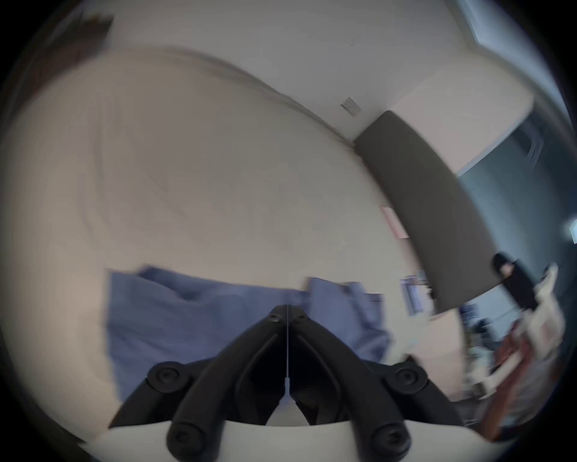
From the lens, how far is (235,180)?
299 millimetres

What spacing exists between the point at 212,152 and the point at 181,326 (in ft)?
0.998

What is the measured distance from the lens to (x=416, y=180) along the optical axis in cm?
87.7

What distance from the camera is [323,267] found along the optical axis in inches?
12.76

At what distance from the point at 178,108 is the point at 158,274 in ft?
1.284

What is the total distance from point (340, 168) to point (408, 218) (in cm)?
58.3

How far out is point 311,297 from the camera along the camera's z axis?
258 millimetres

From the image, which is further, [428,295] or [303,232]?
[428,295]

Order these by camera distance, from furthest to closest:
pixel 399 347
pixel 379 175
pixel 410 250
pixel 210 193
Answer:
1. pixel 379 175
2. pixel 410 250
3. pixel 399 347
4. pixel 210 193

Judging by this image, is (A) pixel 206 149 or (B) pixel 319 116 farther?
(B) pixel 319 116

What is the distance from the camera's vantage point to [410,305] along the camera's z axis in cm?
50.5

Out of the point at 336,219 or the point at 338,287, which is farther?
the point at 336,219

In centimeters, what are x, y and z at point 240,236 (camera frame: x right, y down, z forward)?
(-7.3, 0.8, 24.9)

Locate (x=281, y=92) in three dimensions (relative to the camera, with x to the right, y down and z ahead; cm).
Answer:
(-5.2, -97.9, 94.2)

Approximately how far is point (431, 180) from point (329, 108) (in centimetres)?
92.4

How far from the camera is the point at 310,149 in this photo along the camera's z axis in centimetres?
62.0

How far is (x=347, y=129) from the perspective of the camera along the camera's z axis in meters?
1.287

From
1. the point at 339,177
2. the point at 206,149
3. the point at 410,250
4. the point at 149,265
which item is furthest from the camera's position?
the point at 410,250

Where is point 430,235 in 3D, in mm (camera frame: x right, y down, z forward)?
(827, 21, 777)

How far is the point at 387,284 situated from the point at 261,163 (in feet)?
1.625

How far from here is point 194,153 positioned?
0.872 ft

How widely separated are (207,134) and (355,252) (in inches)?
18.12

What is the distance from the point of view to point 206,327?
0.496 ft
